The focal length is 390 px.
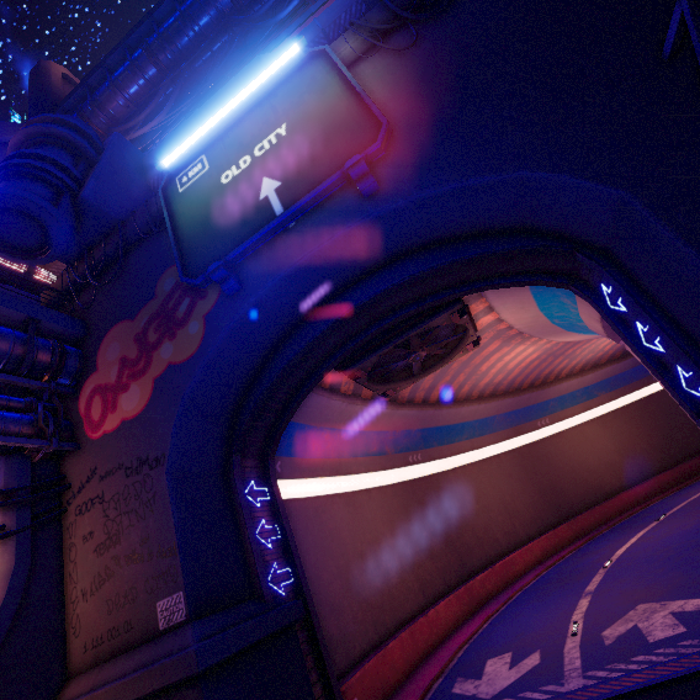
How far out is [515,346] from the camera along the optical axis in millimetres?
25388

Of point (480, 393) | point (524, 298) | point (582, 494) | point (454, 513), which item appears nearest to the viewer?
point (524, 298)

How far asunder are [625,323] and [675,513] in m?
20.5

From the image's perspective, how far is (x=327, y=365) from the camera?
15534 mm

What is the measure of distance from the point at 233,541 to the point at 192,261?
8.88 metres

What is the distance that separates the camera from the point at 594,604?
1504cm

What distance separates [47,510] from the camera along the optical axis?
1211 centimetres

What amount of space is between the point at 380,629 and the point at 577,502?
23.7 m

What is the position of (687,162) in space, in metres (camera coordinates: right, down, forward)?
(6.64, -3.71, 8.01)

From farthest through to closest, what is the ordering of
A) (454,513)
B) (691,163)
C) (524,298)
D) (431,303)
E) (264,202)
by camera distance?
(454,513), (524,298), (431,303), (264,202), (691,163)

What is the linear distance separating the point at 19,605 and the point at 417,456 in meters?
21.3

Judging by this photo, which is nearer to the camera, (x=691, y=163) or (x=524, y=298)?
(x=691, y=163)

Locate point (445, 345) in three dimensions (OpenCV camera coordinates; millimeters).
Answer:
(4678, -219, 19600)

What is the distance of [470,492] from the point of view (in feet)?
94.4

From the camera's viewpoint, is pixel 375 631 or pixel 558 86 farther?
pixel 375 631

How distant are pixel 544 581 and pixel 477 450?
11091mm

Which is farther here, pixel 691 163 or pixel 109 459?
pixel 109 459

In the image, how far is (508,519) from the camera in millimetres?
29109

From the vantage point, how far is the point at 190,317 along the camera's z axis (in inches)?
501

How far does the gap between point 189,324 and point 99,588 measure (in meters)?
7.99

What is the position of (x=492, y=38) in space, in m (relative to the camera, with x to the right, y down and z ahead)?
(3.90, -8.57, 10.97)

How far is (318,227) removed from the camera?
1156 cm

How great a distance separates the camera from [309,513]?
17410 mm
